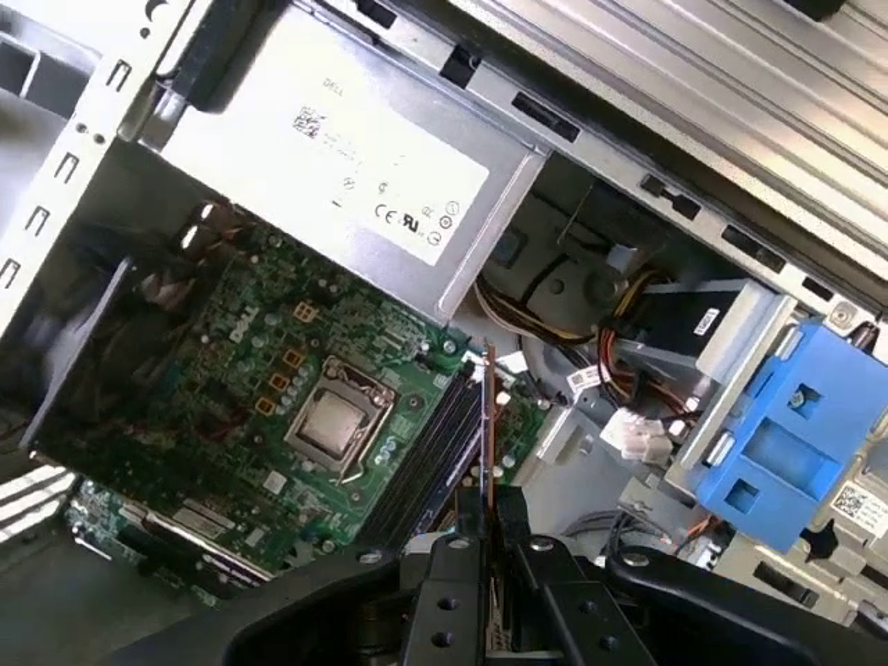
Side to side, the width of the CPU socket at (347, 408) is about 4.9 cm.
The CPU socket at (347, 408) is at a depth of 36.0 cm.
